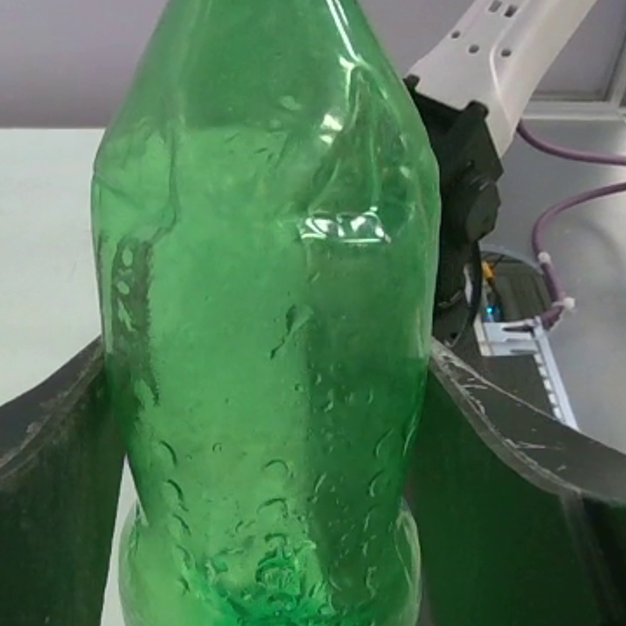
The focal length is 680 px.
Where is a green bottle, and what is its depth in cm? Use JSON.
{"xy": [265, 173], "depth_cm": 9.5}
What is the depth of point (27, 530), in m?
0.084
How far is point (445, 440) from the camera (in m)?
0.110
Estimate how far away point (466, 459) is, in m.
0.099
